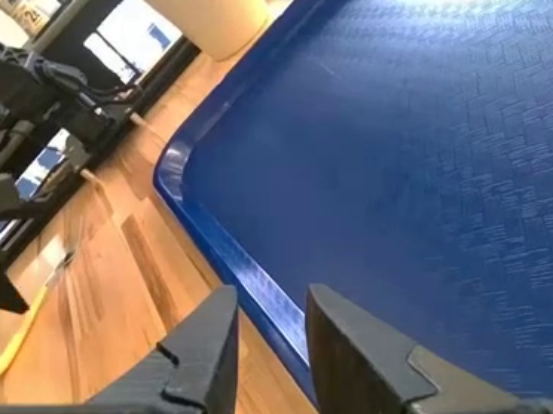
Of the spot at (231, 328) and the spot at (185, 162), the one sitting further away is the spot at (185, 162).
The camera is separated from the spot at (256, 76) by 50 centimeters.
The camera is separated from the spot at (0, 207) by 44 centimeters.
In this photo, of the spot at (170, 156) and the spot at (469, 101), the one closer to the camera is the spot at (469, 101).
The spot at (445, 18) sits 36 centimeters from the camera.
